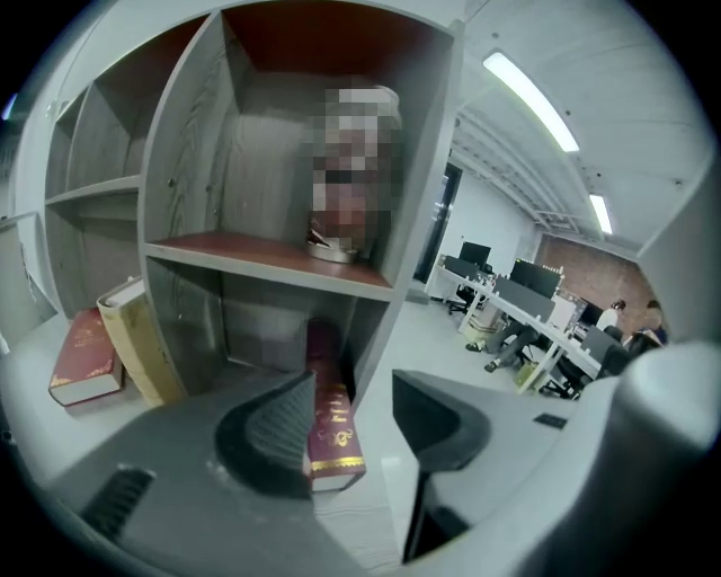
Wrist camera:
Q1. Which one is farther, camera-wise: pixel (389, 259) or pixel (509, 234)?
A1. pixel (509, 234)

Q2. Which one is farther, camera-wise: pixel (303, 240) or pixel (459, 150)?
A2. pixel (459, 150)

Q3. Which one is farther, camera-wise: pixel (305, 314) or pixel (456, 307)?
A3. pixel (456, 307)

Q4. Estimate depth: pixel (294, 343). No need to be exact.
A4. ~12 in

